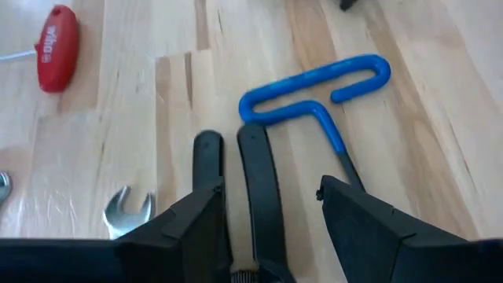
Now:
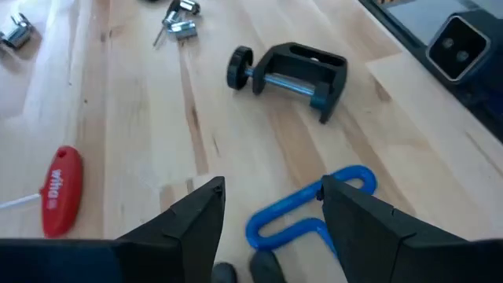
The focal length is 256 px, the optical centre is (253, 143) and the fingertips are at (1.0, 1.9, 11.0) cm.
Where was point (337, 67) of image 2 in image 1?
out of view
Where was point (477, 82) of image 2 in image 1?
out of view
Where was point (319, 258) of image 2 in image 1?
[311, 139]
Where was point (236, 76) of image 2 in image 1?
out of view
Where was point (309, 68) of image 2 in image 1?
out of view
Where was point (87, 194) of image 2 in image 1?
[83, 56]
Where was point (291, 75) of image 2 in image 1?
out of view
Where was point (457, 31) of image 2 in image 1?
out of view
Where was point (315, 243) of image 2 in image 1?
[311, 126]
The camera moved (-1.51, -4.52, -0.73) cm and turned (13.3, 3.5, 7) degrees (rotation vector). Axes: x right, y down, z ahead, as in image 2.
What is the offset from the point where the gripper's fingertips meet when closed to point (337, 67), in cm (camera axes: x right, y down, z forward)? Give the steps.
Same point in image 1: out of view, so can't triangulate
Estimated depth ≈ 22.3 cm
Right of the camera = (x - centre x) × depth / focal length = (337 - 253) × 22.3 / 256 = 7.3 cm
Down from the camera = (y - centre y) × depth / focal length = (67 - 143) × 22.3 / 256 = -6.6 cm
Offset = (right, down, depth) - fingertips = (7.3, -6.6, 22.3) - (1.0, 1.9, 11.0) = (6.3, -8.5, 11.3) cm
Between the fingers? no
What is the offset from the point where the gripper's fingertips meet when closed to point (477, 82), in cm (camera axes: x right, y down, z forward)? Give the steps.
Same point in image 1: out of view, so can't triangulate
Estimated depth ≈ 21.4 cm
Right of the camera ≈ 19.1 cm
Down from the camera ≈ -5.2 cm
Offset = (right, down, depth) - fingertips = (19.1, -5.2, 21.4) - (1.0, 1.9, 11.0) = (18.1, -7.1, 10.4) cm
Between the fingers? no
